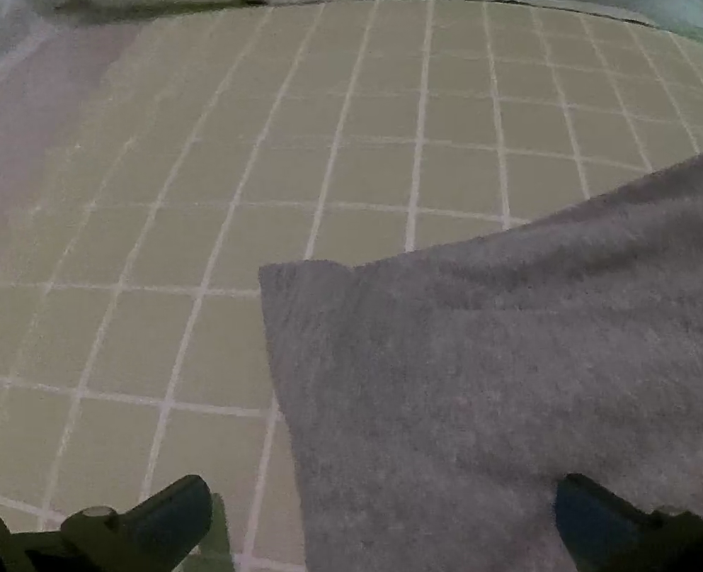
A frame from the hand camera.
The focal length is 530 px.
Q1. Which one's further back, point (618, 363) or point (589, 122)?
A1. Point (589, 122).

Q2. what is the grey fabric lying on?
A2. the grey fabric is lying on a surface with a grid of pale lines.

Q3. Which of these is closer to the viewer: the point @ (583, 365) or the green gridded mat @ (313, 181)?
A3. The point @ (583, 365).

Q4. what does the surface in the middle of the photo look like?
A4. it's a dull greenish-beige surface crossed by pale lines that make a grid.

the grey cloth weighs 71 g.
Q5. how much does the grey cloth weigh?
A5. the grey cloth weighs 71 g.

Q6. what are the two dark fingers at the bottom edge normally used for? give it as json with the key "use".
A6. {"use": "gripping and picking things up"}

